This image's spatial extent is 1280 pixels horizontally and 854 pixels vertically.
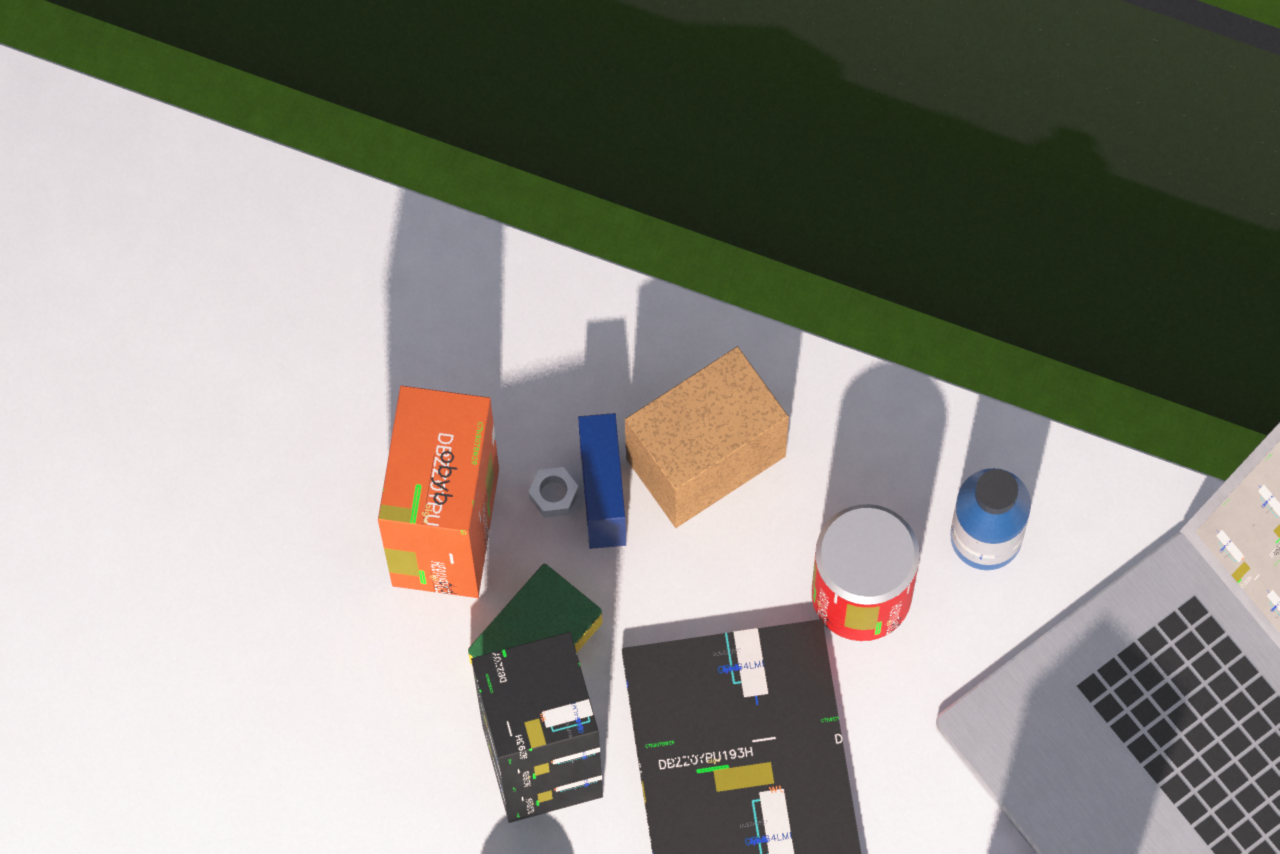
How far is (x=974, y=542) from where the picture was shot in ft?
10.746

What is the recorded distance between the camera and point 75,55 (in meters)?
4.208

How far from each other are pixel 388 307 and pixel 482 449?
248mm

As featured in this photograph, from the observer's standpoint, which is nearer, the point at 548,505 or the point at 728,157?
the point at 548,505

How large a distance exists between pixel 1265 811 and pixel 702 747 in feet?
1.336

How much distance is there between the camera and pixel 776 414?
3.267m

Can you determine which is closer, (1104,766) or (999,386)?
(1104,766)

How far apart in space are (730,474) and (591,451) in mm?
104

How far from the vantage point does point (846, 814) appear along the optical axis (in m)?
3.261

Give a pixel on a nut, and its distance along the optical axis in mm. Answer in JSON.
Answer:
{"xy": [546, 479], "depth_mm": 3344}

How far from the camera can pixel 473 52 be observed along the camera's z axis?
3935 millimetres

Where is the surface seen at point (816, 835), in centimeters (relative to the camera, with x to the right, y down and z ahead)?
(12.7, 29.3, 325.7)

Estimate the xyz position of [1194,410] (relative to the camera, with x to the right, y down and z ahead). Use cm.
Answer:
(50.0, -1.5, 409.4)

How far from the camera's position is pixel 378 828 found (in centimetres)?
327.7

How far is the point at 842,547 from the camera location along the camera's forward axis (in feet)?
10.579

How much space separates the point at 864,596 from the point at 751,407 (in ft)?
0.542

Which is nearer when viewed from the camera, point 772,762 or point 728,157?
point 772,762

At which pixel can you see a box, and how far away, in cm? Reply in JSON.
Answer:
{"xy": [539, 726], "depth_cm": 309.5}

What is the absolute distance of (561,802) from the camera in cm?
326.1
